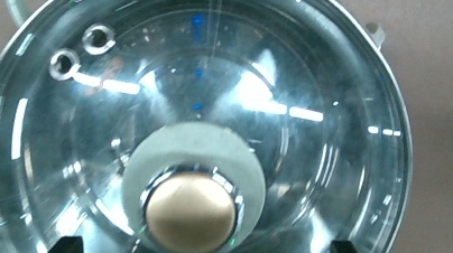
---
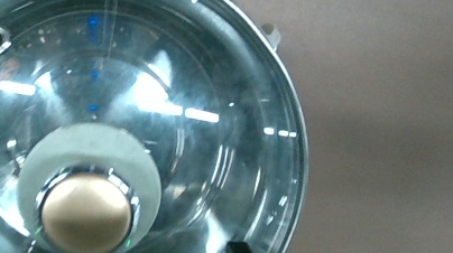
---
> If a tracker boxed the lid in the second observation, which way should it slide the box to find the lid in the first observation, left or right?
right
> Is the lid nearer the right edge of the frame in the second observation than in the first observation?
no
